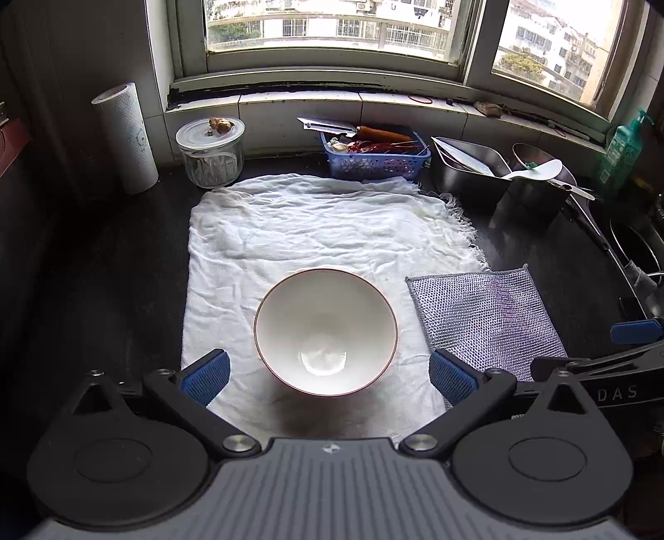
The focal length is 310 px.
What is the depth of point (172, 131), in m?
0.434
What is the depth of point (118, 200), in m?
0.420
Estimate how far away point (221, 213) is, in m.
0.402
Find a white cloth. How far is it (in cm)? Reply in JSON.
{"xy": [316, 232], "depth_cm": 39.0}
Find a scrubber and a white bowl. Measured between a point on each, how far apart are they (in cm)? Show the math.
Scrubber: pixel (486, 316), depth ≈ 32.8 cm
White bowl: pixel (326, 332), depth ≈ 28.7 cm
Difference in the image plane ≈ 18.6 cm
Depth difference = 32.8 - 28.7 = 4.1 cm
Distance = √(difference in the image plane² + depth difference²) = √(18.6² + 4.1²) = 19.0 cm
